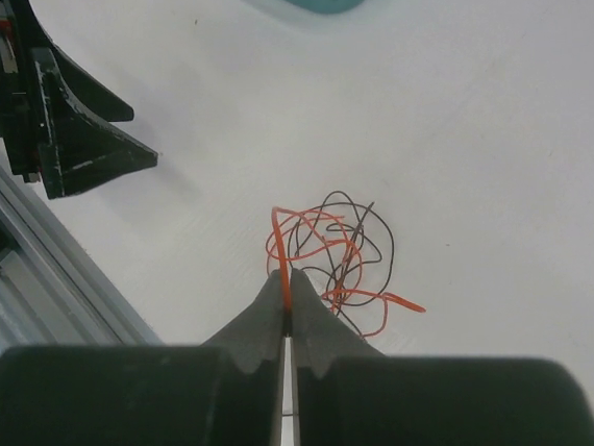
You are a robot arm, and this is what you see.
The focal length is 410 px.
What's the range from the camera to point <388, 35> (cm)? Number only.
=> 45.5
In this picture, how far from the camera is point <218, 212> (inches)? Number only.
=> 16.6
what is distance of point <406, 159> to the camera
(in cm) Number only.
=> 41.3
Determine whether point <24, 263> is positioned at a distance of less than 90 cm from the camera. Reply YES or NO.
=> YES
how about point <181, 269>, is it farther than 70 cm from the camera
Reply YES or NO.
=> NO
